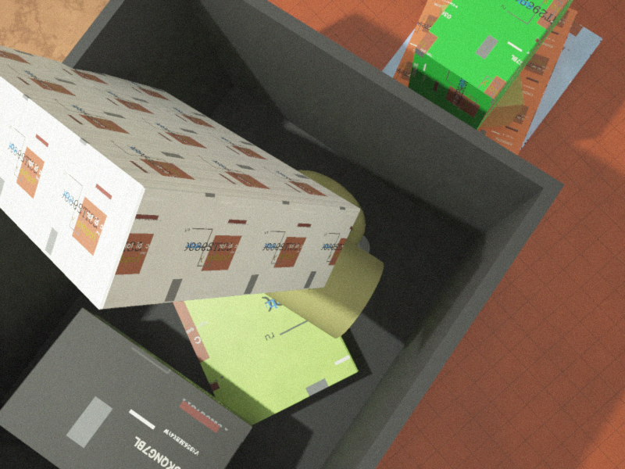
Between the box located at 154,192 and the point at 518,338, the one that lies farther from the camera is the point at 518,338.
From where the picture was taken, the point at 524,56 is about 0.418m away.
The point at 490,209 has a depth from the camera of 0.434m.
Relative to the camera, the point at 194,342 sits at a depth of 0.536m.
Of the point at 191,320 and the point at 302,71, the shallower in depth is the point at 302,71.
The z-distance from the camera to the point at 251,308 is 0.537m.
